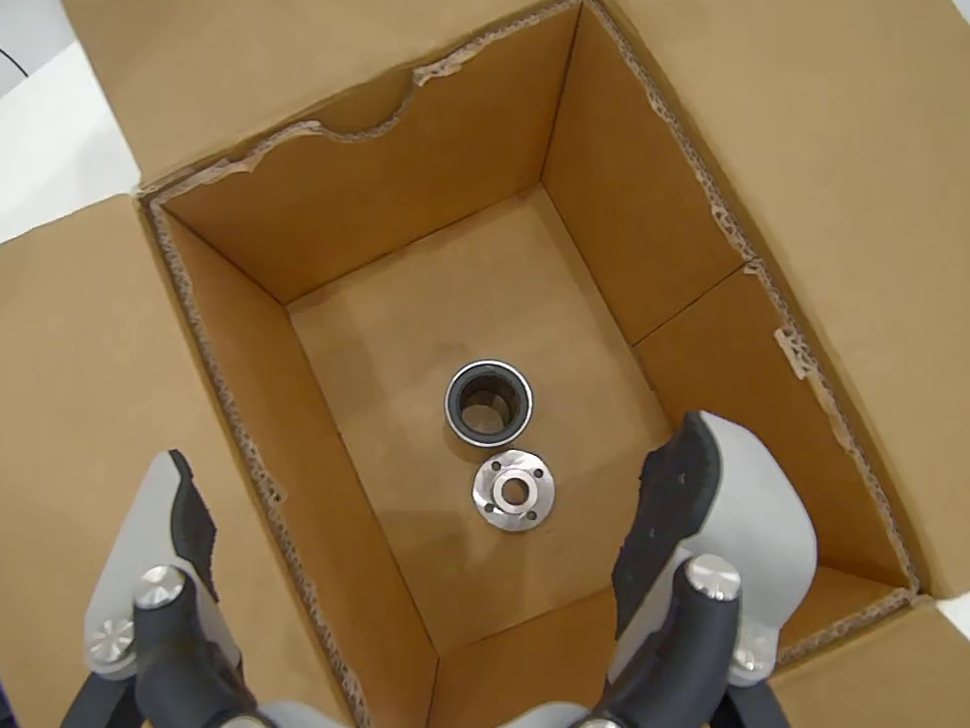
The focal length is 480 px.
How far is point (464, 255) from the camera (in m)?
0.352
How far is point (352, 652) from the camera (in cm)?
21.0
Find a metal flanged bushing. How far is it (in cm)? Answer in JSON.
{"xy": [513, 489], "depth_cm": 33.3}
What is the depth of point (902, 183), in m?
0.169
